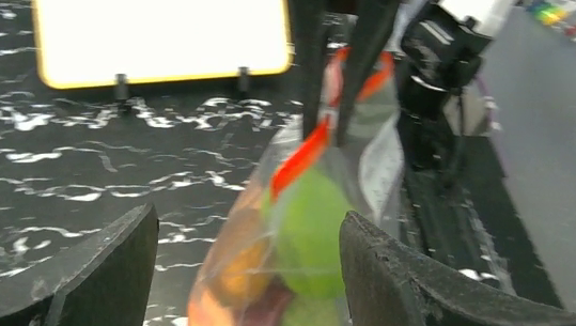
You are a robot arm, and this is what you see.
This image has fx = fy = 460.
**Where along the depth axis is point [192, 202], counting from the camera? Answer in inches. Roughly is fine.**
~19 in

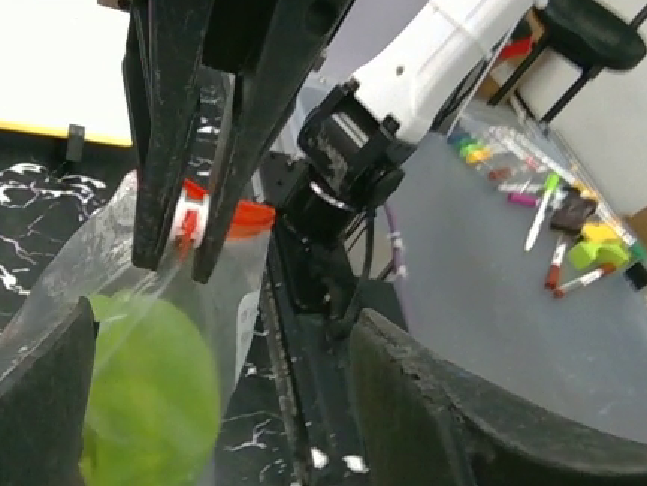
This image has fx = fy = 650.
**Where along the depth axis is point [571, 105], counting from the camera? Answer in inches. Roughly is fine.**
~110 in

